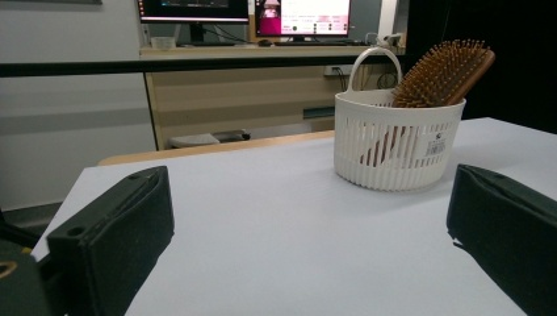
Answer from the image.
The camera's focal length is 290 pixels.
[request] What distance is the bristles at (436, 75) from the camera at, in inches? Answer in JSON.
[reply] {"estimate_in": 14.3}
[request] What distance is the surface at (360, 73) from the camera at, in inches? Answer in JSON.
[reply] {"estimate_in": 65.4}
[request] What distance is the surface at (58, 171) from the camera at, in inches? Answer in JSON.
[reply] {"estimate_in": 50.0}
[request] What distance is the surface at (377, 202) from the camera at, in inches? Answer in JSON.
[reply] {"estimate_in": 12.6}
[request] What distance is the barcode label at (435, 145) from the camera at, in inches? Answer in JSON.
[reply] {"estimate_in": 12.5}
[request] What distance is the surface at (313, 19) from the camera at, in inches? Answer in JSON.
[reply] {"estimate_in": 68.2}
